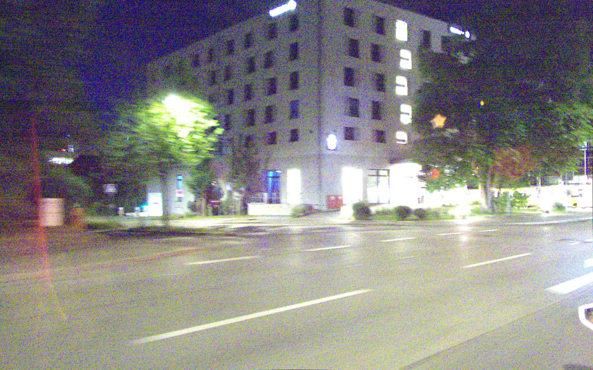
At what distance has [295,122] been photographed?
99.2 ft

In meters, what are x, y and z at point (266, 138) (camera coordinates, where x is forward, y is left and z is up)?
(32.59, 3.46, 5.06)

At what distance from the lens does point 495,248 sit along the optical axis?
8.09 meters

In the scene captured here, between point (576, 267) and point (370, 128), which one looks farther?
point (370, 128)

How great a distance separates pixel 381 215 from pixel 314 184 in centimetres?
947

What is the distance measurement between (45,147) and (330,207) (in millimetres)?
21851

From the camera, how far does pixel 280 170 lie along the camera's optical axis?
3133cm

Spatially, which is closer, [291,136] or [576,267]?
[576,267]

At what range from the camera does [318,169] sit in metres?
28.6

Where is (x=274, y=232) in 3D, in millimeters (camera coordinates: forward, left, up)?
(12429, 1012, -1797)

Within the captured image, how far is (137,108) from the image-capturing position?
52.5 ft

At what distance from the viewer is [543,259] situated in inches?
269

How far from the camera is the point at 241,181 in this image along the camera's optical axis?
2969 centimetres

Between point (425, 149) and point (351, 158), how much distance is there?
11117 mm

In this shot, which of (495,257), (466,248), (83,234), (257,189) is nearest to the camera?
(495,257)

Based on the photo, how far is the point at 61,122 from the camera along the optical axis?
8232 mm

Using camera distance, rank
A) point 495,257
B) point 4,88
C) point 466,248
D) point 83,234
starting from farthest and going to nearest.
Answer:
1. point 83,234
2. point 4,88
3. point 466,248
4. point 495,257

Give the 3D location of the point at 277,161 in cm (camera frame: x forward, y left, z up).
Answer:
(3159, 226, 262)

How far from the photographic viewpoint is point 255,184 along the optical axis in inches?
1313

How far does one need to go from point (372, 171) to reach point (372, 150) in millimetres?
2058

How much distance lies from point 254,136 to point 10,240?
26.2 meters

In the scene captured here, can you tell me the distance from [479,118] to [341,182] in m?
13.8

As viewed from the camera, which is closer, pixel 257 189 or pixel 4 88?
pixel 4 88
